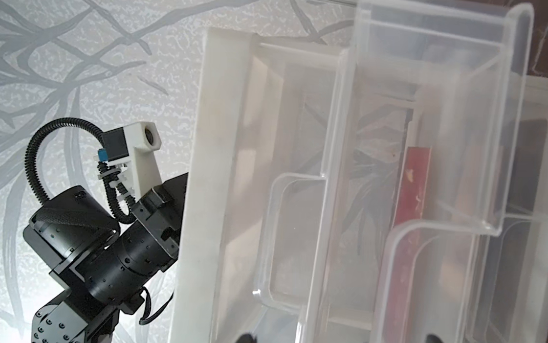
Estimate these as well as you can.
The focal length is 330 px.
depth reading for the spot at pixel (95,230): 40.0cm
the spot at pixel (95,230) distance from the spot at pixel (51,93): 56.1cm
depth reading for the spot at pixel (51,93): 82.6cm
